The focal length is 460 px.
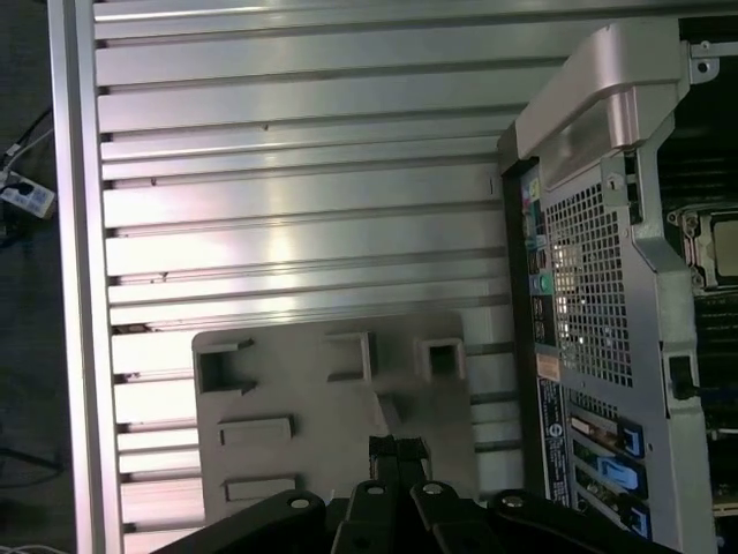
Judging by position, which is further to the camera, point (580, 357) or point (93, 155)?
point (93, 155)

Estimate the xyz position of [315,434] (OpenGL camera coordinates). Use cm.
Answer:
(-4.1, -11.9, -36.1)

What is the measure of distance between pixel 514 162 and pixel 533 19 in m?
0.148

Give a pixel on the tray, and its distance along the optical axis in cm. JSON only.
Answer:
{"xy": [310, 392], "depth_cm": 36.2}

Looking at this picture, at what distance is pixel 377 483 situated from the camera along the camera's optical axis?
12.0cm

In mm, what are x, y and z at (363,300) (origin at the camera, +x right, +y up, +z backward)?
(-3, -14, -374)

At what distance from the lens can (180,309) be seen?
371mm

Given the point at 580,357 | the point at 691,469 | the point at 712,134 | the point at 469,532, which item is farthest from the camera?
the point at 712,134

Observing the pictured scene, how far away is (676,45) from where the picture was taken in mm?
212

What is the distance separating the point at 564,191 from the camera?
0.953 feet

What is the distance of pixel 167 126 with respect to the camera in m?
0.376

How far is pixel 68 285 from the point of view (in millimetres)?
369

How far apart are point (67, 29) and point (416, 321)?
37.9cm

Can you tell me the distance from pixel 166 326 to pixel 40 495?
1161mm

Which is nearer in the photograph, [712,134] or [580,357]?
[580,357]

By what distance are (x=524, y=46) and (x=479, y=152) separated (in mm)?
99

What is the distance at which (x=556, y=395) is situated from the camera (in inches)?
14.01

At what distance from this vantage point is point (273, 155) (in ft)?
1.236
